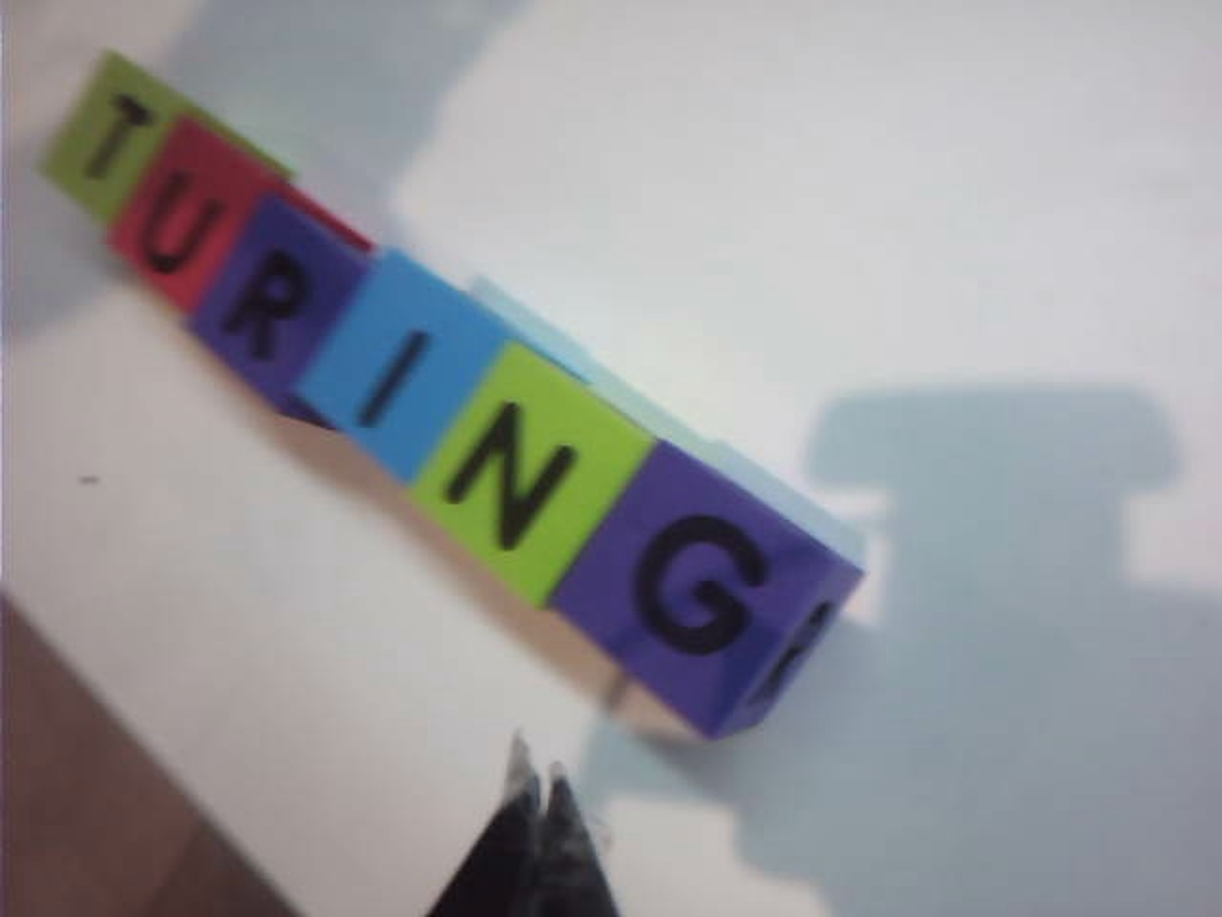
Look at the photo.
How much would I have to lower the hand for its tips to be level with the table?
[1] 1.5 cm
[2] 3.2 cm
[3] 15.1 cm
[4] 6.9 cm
3
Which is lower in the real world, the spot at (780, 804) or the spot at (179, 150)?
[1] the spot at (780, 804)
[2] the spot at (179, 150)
1
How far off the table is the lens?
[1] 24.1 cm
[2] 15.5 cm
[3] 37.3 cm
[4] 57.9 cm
1
